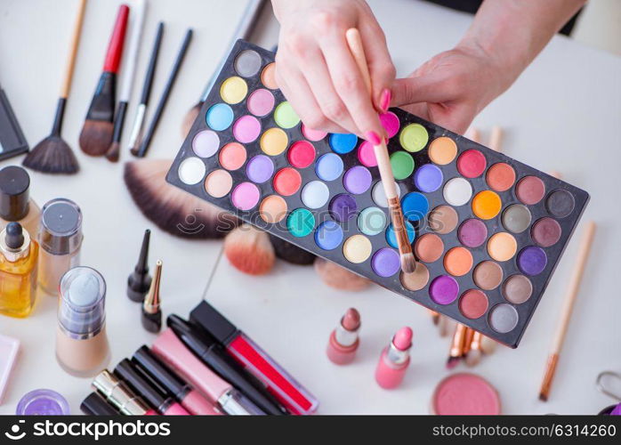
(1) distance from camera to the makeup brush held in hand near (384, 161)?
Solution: 798 millimetres
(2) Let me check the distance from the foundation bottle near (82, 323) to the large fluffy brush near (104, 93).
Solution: 210 millimetres
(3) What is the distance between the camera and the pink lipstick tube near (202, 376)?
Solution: 895 millimetres
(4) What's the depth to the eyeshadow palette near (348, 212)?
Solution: 852 millimetres
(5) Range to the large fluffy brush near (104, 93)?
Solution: 979 millimetres
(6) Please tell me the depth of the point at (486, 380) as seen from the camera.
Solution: 946 millimetres
